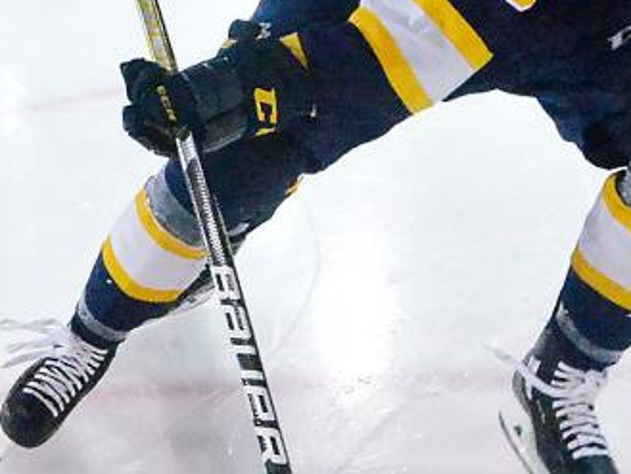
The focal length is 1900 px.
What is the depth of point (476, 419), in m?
3.017
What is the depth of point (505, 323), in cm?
336.3
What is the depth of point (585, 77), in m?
2.656
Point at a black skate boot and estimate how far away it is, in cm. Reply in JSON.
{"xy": [560, 430], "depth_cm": 276.9}
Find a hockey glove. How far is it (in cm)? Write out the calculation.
Position in the image: (217, 94)
Endpoints: (121, 118), (305, 73)
Span in pixels = √((305 - 121)² + (118 - 73)²) = 189 px
True span ≈ 24.2 cm
Distance = focal length × true span / span in pixels = 1900 × 24.2 / 189 = 243.3 cm
